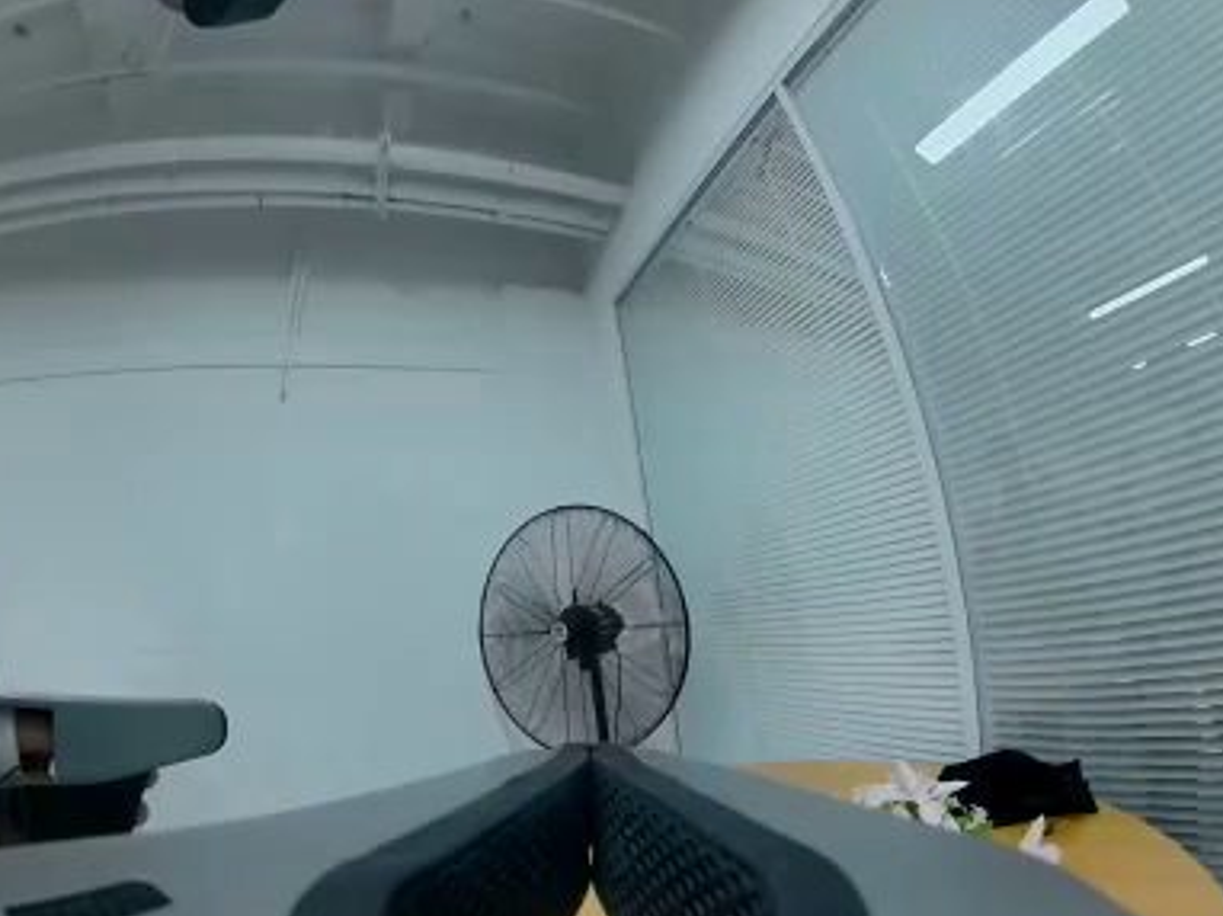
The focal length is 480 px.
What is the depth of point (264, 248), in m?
1.885
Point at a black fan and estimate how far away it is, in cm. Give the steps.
Location: (587, 616)
Edges: (481, 626), (686, 626)
Apparent size = 686 - 481 = 205 px
Physical size ≈ 63.2 cm
Depth = focal length × physical size / apparent size = 480 × 63.2 / 205 = 148.0 cm
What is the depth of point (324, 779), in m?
1.416
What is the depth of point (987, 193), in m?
0.640
